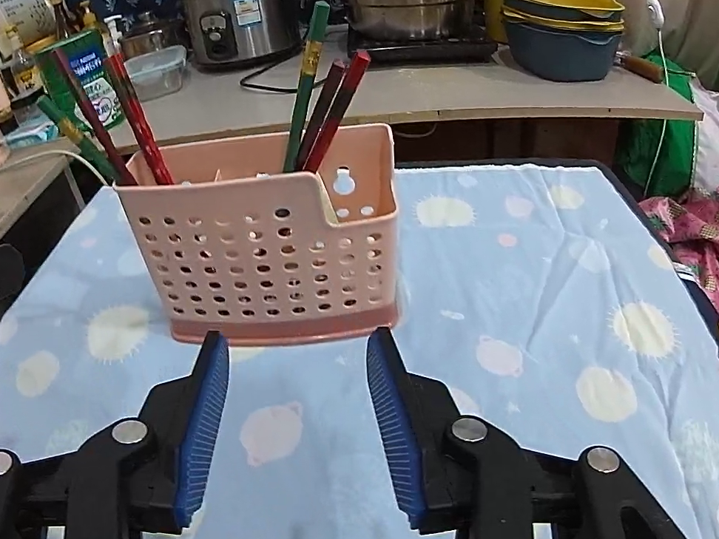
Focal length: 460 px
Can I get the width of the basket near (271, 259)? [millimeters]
The real width of the basket near (271, 259) is roughly 176 mm.
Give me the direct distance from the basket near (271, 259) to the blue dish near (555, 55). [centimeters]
Taking depth into account, the basket near (271, 259) and the blue dish near (555, 55) are 63.1 cm apart.
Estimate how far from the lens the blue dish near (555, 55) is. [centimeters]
From where the picture was taken, the blue dish near (555, 55) is about 63.2 cm away.
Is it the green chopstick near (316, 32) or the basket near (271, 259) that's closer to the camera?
When the green chopstick near (316, 32) and the basket near (271, 259) are compared by distance to the camera, the closer is the green chopstick.
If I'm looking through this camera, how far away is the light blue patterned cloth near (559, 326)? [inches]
In camera coordinates, the light blue patterned cloth near (559, 326) has a depth of 12.2 in.
